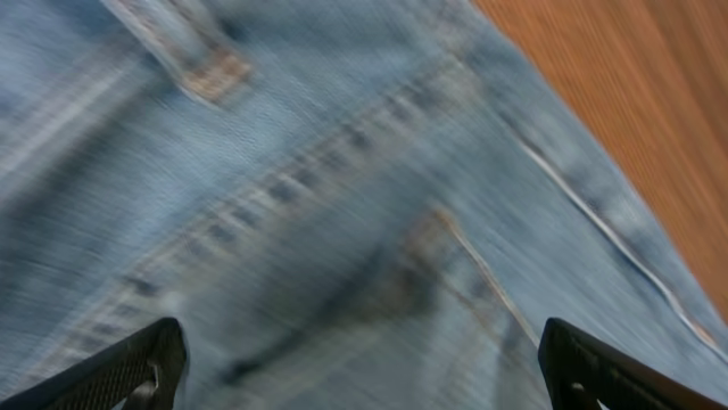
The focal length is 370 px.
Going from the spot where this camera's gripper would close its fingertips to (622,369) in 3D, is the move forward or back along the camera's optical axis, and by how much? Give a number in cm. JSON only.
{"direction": "back", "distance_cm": 2.8}

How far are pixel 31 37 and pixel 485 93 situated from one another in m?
0.131

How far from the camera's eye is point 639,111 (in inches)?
5.53

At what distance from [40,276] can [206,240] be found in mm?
46

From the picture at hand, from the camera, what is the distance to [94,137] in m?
0.103

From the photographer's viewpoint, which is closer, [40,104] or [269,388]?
[40,104]

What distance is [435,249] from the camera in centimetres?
13.0

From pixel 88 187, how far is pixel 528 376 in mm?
165

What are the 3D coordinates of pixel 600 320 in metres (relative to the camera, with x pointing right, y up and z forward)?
(0.096, -0.047, 0.149)

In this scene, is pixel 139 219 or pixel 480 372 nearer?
pixel 139 219

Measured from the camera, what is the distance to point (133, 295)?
0.361 feet

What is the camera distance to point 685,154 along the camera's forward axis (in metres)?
0.149

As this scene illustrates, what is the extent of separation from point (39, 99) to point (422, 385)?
0.147 metres

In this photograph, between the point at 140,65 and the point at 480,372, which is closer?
the point at 140,65

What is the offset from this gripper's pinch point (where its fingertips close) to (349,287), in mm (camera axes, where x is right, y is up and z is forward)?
(-4, 6, 30)

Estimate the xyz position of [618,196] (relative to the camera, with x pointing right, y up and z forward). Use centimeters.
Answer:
(9.9, 0.4, 14.3)

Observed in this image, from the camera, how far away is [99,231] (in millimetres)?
107

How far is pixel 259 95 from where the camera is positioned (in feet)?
0.365

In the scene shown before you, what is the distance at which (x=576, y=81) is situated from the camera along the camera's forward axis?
0.434 feet

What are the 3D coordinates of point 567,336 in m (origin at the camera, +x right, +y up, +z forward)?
(0.046, -0.030, 0.084)

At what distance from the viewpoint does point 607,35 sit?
133mm

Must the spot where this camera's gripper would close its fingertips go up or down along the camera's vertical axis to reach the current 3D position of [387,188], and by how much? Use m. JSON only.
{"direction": "up", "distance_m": 0.039}

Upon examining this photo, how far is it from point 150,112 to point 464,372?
13.6 cm

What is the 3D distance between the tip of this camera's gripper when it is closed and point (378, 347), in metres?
0.037
